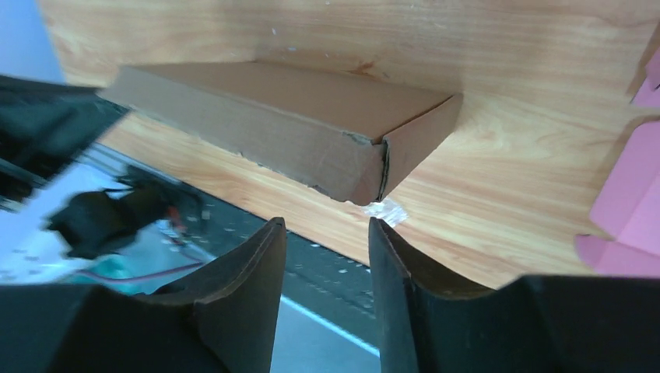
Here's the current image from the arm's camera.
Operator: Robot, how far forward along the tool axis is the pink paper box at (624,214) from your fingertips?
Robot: 3.8 centimeters
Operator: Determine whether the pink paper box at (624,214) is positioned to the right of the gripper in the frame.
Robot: yes
